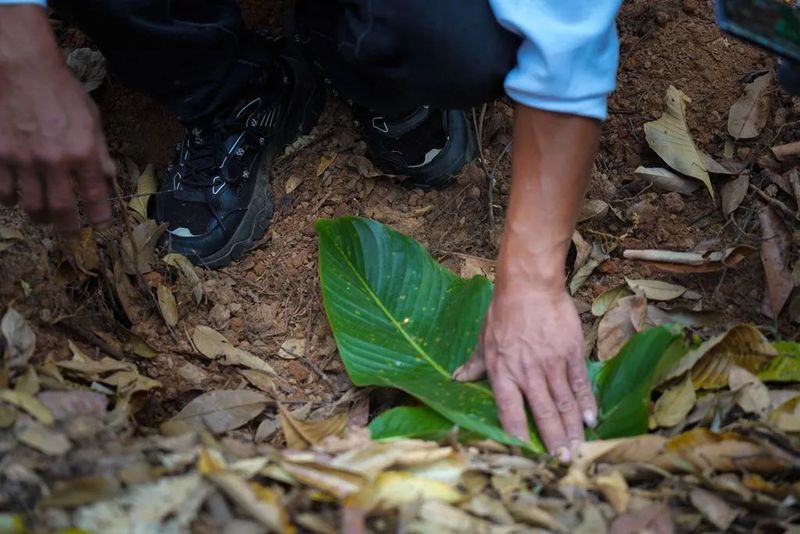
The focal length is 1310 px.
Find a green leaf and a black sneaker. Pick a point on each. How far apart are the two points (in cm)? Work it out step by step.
Green leaf: at (406, 321), depth ≈ 121.0 cm
Black sneaker: at (236, 167), depth ≈ 137.3 cm
Gap across the image ≈ 23.6 cm
Depth gap = 137.3 - 121.0 = 16.3 cm
Straight-line distance = √(gap across the image² + depth gap²) = √(23.6² + 16.3²) = 28.7 cm
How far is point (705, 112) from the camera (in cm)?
138.1
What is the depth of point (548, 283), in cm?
111.9
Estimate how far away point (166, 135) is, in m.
1.42
